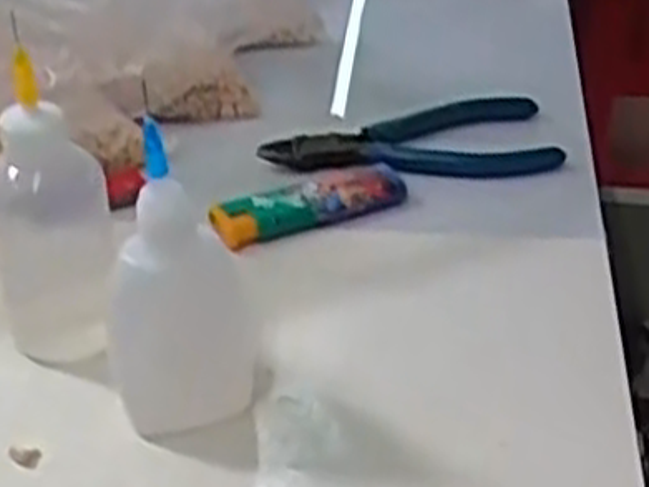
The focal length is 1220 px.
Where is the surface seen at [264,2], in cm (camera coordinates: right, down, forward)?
(-2.9, -11.7, 59.9)

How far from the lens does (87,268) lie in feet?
1.416

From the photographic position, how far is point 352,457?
390 millimetres

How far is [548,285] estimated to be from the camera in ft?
1.463

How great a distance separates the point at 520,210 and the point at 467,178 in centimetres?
3.1

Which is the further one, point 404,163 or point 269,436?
point 404,163

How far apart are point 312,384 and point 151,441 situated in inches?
2.22

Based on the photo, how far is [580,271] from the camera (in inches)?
17.69

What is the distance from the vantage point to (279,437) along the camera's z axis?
0.396m

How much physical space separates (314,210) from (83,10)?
0.378 feet

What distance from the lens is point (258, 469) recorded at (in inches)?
15.27

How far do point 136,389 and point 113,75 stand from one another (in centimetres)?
11.1

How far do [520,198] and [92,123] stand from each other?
17.7cm

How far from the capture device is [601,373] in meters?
0.406

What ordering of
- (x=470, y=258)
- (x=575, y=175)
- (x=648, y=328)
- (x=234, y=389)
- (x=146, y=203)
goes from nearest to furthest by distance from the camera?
(x=146, y=203) < (x=234, y=389) < (x=470, y=258) < (x=575, y=175) < (x=648, y=328)

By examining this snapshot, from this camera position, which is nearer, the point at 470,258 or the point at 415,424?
the point at 415,424

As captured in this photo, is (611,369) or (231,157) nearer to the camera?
(611,369)

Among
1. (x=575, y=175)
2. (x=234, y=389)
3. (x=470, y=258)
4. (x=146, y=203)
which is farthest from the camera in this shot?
(x=575, y=175)

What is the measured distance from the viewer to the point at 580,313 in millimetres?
432

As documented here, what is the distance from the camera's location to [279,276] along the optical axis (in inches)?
18.15

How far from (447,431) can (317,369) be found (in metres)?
0.054

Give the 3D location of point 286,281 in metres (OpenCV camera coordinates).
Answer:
(-0.014, 0.014, 0.460)

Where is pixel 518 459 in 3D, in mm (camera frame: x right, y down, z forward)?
(61, 68, 383)
